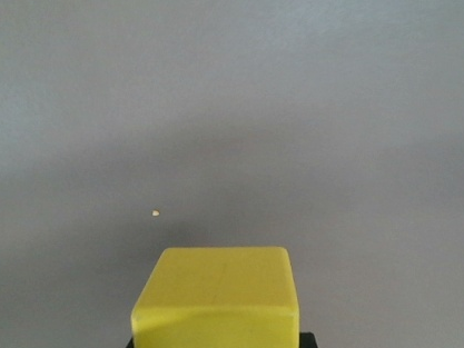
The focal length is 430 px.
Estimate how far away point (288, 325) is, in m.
0.125
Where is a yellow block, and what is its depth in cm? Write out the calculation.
Location: (215, 315)
Endpoints: (135, 347), (297, 345)
Size in the image = √((297 - 135)² + (347 - 345)²) = 162 px
Physical size ≈ 4.8 cm
Distance from the camera = focal length · physical size / size in the image = 430 · 4.8 / 162 = 12.7 cm
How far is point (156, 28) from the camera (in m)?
0.302
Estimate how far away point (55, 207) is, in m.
0.346
